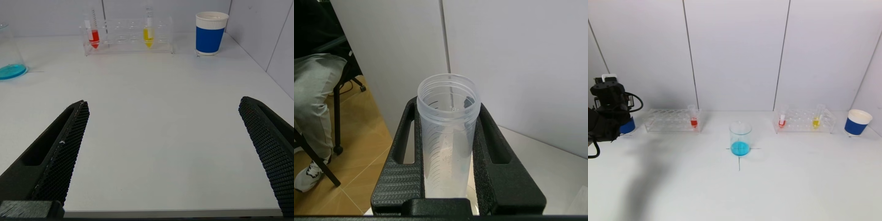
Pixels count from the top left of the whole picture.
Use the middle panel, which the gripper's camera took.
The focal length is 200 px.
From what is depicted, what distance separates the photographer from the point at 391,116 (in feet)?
2.56

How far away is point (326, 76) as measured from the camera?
103.3 centimetres

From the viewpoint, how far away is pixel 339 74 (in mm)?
1160

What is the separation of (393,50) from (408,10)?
5.44 inches

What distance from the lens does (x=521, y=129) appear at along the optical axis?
1.136 feet

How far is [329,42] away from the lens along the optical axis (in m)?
1.08

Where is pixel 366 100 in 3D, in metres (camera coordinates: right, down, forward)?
(-0.698, -0.090, 1.809)

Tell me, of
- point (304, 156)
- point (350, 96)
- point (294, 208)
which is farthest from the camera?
point (350, 96)

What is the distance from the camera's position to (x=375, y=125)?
5.017ft

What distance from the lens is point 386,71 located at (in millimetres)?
566

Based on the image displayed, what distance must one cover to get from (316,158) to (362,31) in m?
0.82

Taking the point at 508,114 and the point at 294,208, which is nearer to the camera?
the point at 508,114

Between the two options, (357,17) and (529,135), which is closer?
(529,135)

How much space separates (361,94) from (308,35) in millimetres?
955

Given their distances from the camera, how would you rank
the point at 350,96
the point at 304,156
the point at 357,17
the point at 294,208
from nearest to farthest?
the point at 357,17 < the point at 294,208 < the point at 304,156 < the point at 350,96

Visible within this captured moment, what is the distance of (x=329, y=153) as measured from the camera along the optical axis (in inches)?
47.02

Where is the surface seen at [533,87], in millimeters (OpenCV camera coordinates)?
(128, -32, 283)

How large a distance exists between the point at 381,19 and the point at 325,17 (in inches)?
33.76

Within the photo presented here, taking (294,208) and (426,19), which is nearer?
(426,19)

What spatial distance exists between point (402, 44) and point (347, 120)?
4.683ft

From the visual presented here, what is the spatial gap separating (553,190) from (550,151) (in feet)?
0.21

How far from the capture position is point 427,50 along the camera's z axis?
389 millimetres

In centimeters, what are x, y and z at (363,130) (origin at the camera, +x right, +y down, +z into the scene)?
(-61.0, 15.7, 151.1)
